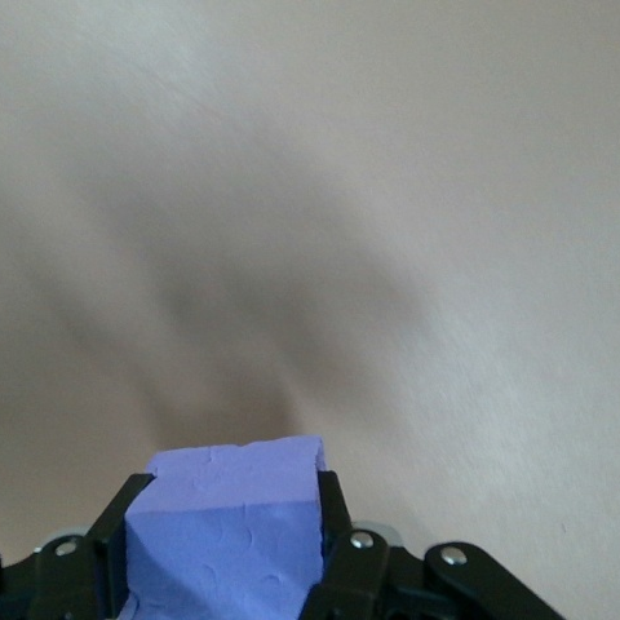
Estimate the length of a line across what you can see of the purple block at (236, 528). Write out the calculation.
Physical size ≈ 5.0 cm
Opposite edges: (127, 528), (320, 528)
Apparent size = 320 - 127 = 193 px
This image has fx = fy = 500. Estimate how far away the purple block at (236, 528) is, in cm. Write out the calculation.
Depth = focal length × physical size / apparent size = 500 × 5.0 / 193 = 13.0 cm
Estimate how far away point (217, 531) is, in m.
0.123
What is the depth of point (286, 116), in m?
0.249
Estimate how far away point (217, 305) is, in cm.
25.6
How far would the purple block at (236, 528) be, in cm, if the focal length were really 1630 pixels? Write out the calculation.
Depth = focal length × physical size / apparent size = 1630 × 5.0 / 193 = 42.2 cm
